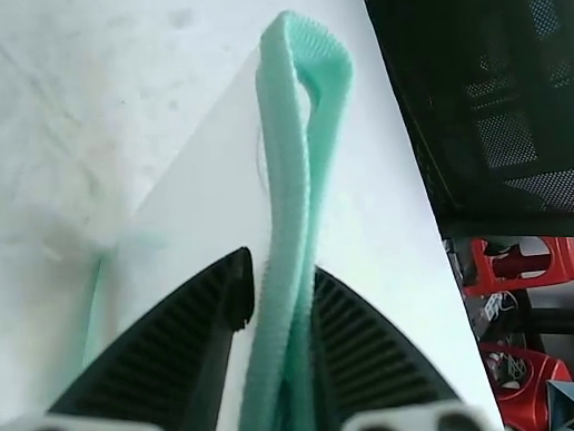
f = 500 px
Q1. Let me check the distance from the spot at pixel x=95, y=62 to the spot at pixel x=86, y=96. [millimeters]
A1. 21 millimeters.

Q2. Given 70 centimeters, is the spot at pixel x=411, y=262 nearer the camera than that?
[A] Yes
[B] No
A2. [A] Yes

